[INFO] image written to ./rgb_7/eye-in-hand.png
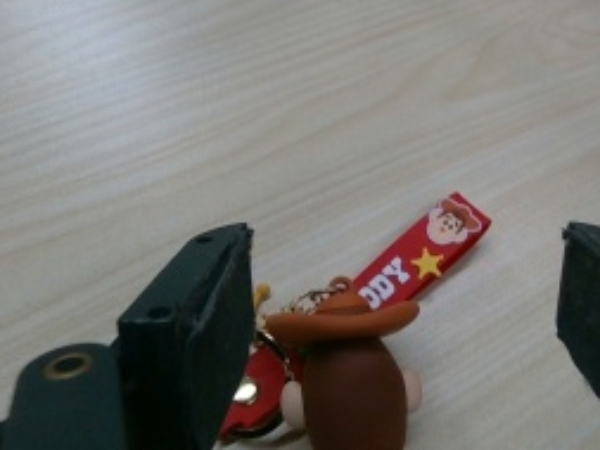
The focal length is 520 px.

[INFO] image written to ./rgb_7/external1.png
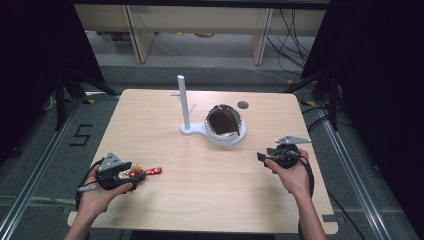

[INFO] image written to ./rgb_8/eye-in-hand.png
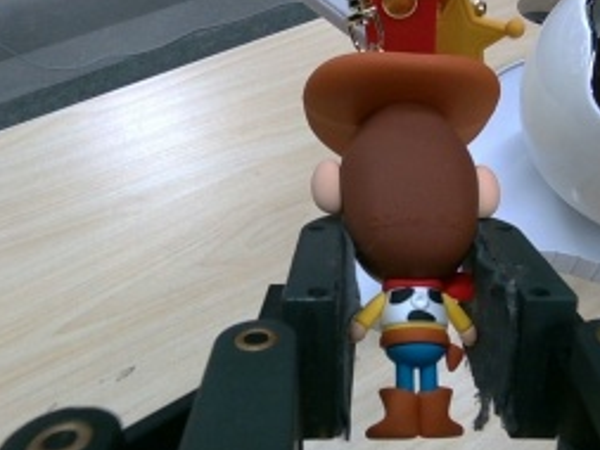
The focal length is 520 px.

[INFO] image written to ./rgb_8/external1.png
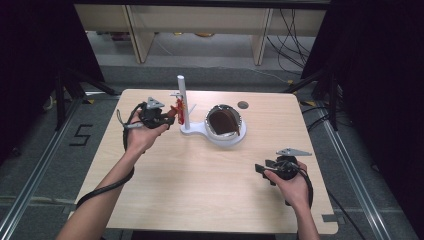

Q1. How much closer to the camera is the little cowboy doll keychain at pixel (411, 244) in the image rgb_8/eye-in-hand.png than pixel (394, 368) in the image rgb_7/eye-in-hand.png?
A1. 39 millimeters

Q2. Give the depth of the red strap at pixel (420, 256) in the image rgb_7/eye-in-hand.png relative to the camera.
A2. approx. 161 millimeters

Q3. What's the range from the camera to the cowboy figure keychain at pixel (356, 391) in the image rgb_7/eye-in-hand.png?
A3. approx. 122 millimeters

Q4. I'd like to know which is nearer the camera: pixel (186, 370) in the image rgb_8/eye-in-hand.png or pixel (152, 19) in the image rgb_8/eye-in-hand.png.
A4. pixel (186, 370) in the image rgb_8/eye-in-hand.png

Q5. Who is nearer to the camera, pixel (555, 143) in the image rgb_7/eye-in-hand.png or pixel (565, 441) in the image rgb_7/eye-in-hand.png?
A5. pixel (565, 441) in the image rgb_7/eye-in-hand.png

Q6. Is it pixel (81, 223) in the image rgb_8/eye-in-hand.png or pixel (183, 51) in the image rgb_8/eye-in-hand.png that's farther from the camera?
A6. pixel (183, 51) in the image rgb_8/eye-in-hand.png

